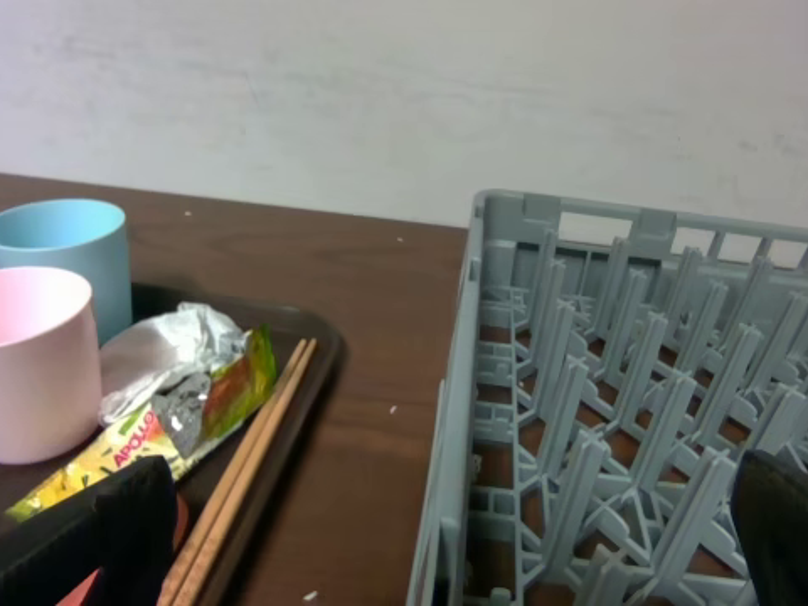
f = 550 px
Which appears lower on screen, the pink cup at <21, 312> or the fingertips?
the fingertips
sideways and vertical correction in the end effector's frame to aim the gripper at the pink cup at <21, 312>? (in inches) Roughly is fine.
9 in to the left and 2 in down
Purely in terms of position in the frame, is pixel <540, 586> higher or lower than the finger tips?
lower
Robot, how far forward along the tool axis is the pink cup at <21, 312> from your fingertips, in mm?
183 mm
